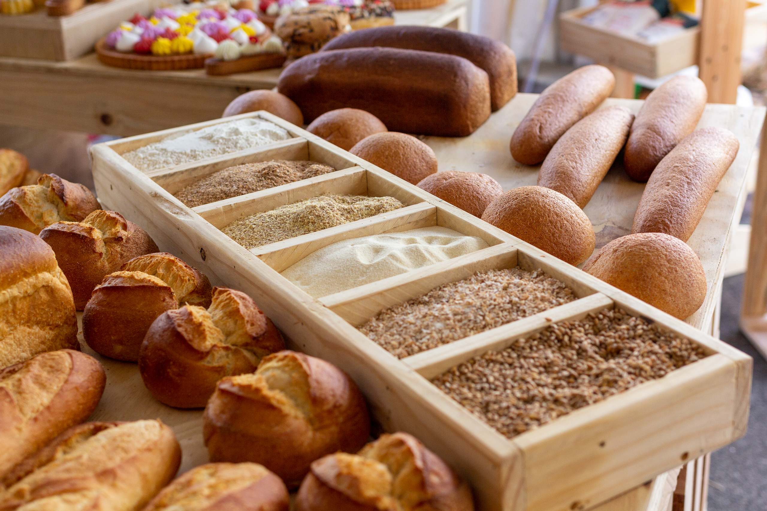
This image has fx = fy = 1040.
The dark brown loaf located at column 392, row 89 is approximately 3.6 inches in width.
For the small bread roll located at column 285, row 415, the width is 3.7 inches.
